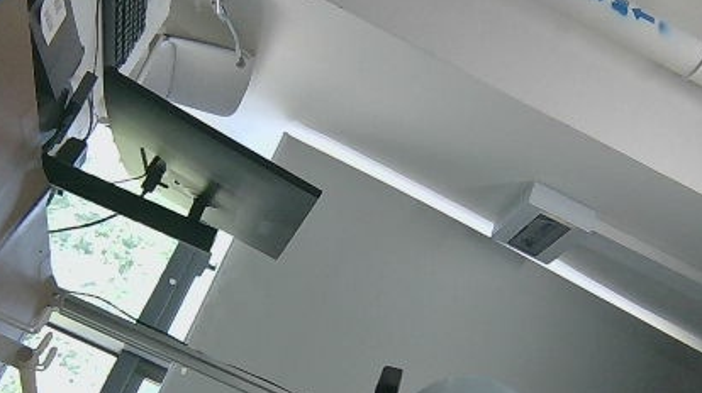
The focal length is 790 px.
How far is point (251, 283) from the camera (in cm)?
271.8
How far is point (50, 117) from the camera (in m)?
1.183
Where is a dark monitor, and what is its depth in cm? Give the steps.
Location: (239, 192)
Edge pixels: (109, 117), (297, 227)
Size in pixels = sqrt((297 - 109)^2 + (227 - 117)^2) = 218 px
Physical size: about 31.0 cm
Distance from the camera = focal length * physical size / size in pixels = 790 * 31.0 / 218 = 112.3 cm
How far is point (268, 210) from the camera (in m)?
1.176
